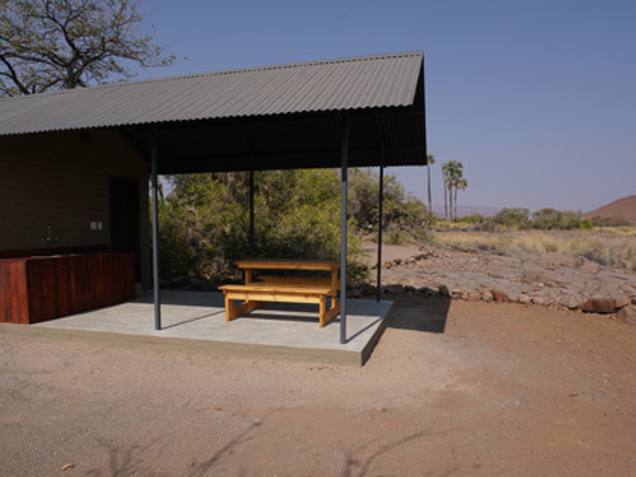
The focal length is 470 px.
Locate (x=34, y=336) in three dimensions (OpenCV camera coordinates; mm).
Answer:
(-3746, 1308, 6189)

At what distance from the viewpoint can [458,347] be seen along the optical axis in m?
6.08

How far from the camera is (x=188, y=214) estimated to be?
38.0ft

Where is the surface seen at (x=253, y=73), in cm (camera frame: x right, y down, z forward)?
(-101, -256, 757)

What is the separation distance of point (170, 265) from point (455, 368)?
7.93m

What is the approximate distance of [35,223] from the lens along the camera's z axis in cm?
707

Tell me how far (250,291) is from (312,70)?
3.40m

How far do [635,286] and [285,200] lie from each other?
816cm

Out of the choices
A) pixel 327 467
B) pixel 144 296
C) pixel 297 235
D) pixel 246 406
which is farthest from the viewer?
pixel 297 235

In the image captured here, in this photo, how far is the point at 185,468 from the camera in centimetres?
299

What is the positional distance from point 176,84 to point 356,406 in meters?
6.15

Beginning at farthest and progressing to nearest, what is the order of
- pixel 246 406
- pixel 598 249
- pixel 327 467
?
pixel 598 249
pixel 246 406
pixel 327 467

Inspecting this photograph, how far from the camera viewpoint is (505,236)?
2464cm

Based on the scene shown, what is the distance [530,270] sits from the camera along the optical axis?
41.8 ft

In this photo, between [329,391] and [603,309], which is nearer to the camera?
[329,391]

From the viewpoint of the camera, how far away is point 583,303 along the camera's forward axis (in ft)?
27.4

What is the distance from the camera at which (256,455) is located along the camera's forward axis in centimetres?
319

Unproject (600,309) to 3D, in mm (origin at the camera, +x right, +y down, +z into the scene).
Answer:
(4906, 1249, 8176)

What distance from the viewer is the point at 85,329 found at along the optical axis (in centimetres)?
601

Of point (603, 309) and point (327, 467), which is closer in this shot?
point (327, 467)

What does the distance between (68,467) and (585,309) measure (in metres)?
8.29

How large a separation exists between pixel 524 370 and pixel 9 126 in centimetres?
714

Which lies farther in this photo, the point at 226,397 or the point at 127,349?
the point at 127,349
